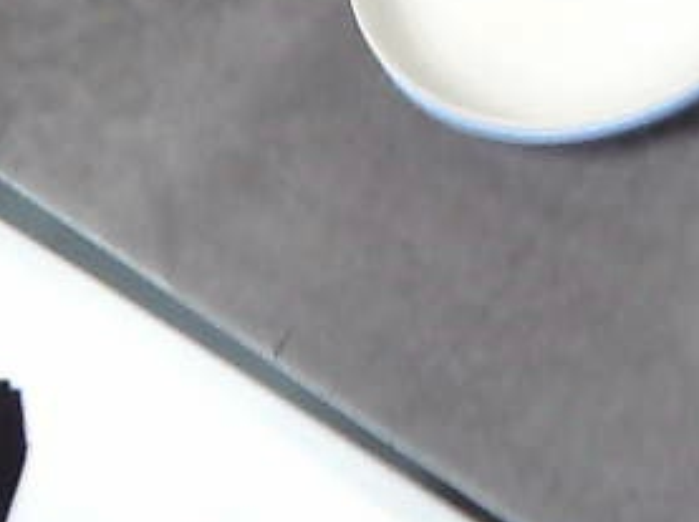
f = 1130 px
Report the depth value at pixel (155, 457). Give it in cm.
46.4 centimeters.

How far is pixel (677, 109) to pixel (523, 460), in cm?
13.5 centimeters.

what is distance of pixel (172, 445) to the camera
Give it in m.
0.463 meters.

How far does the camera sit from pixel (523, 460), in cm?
39.6 centimeters.

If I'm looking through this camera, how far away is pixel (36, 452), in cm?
49.2 centimeters.

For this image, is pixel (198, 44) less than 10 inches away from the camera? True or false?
False.

